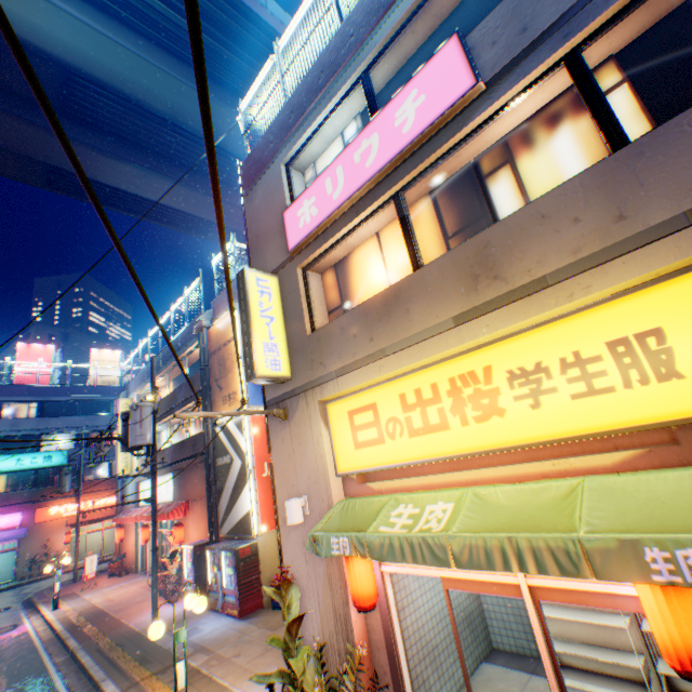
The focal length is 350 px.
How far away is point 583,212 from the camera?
12.7 ft

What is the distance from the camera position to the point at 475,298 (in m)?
4.68

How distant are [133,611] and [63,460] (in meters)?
24.0

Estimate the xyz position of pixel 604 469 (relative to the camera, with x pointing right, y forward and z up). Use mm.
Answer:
(2799, 3740, -1338)

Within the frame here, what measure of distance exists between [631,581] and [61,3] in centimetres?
2489

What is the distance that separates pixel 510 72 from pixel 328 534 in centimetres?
696

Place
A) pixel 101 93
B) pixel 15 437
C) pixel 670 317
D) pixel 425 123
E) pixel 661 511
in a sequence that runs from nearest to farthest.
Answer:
pixel 661 511
pixel 670 317
pixel 425 123
pixel 101 93
pixel 15 437

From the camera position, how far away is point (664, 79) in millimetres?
3994

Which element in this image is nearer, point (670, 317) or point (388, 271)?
point (670, 317)

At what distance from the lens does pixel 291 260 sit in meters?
7.89

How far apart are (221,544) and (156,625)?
693 cm

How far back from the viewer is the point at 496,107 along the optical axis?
4.80 meters

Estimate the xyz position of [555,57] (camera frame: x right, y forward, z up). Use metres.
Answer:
(2.59, 4.29, 3.57)

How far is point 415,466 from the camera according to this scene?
569cm

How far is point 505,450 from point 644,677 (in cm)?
489

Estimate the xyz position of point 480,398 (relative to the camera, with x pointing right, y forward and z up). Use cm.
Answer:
(180, 462, -70)

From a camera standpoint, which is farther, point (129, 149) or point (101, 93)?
point (129, 149)

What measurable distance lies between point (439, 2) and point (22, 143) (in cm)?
2474

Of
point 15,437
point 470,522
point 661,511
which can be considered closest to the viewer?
point 661,511

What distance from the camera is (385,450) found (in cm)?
565

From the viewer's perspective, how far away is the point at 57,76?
18.0 meters

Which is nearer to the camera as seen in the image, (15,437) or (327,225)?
(327,225)

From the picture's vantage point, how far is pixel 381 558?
14.7ft
